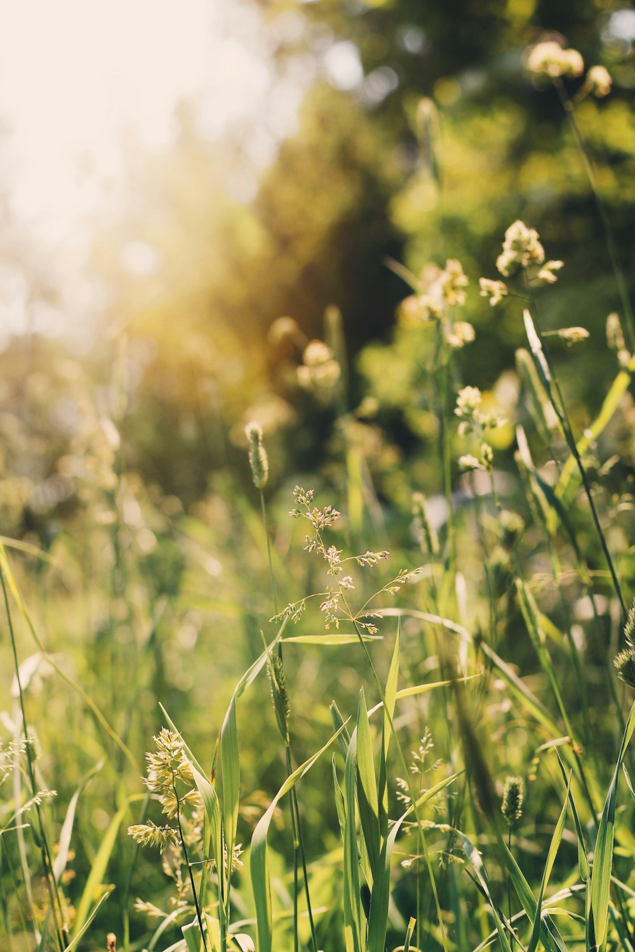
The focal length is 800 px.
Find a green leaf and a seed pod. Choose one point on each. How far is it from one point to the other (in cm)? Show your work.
Green leaf: pixel (387, 738), depth: about 39.9 cm
Seed pod: pixel (257, 455), depth: about 42.7 cm
Offset across the image: about 15.7 cm
Depth offset = 42.7 - 39.9 = 2.8 cm
Total distance = sqrt(offset across the image^2 + depth offset^2) = sqrt(15.7^2 + 2.8^2) = 15.9 cm
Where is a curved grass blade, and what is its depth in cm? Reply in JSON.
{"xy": [366, 786], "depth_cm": 39.0}
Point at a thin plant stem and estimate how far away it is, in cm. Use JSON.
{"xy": [573, 451], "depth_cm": 44.9}
